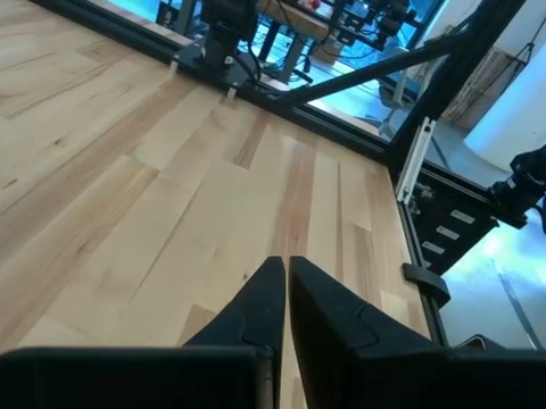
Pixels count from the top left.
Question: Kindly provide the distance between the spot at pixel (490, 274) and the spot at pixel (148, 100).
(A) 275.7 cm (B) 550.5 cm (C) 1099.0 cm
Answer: A

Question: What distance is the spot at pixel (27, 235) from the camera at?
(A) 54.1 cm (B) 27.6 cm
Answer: B

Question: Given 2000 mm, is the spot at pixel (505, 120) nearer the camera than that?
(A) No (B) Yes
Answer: A

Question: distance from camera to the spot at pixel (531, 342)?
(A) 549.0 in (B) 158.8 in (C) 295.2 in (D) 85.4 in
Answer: D

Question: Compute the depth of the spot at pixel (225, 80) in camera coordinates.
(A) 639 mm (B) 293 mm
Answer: A

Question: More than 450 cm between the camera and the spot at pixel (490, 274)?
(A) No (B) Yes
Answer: A

